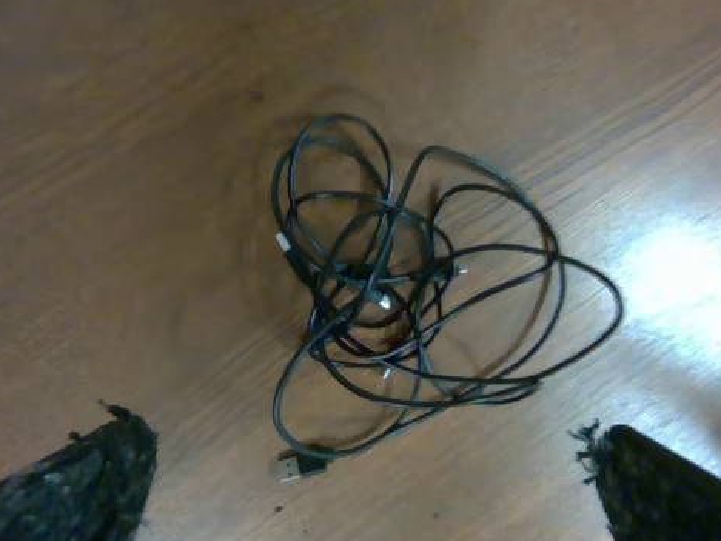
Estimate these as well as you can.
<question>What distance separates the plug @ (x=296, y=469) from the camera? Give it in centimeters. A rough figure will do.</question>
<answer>32 cm</answer>
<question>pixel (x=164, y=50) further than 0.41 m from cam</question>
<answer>No</answer>
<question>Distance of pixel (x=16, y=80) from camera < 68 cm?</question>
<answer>Yes</answer>
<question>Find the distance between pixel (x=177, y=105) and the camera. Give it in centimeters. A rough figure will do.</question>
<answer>29 cm</answer>
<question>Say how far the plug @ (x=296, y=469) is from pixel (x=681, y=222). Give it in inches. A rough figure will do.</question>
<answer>12 in</answer>
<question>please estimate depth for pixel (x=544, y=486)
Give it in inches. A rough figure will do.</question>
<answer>13 in</answer>
